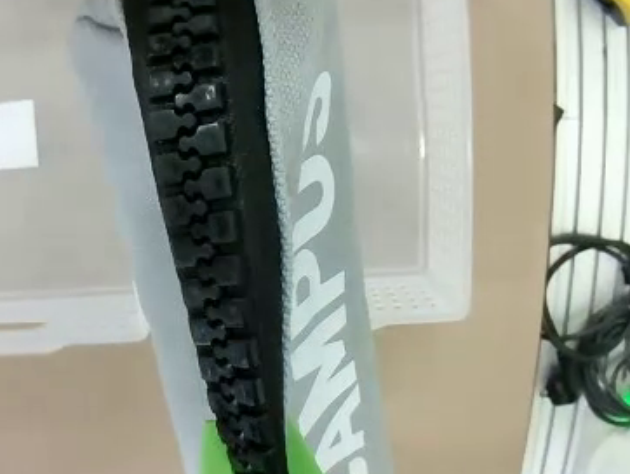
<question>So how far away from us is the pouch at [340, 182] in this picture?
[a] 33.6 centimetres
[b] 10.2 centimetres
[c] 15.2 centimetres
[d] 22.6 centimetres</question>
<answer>c</answer>
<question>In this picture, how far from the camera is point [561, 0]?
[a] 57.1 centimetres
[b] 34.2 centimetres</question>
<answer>a</answer>
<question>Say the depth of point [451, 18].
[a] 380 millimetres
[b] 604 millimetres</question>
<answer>a</answer>
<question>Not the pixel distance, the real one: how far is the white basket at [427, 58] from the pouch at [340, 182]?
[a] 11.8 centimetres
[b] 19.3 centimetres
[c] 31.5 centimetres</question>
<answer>c</answer>
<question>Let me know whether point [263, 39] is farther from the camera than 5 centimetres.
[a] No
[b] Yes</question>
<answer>b</answer>
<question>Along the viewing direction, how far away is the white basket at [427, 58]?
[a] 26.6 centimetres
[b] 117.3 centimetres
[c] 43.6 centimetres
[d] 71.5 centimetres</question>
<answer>c</answer>
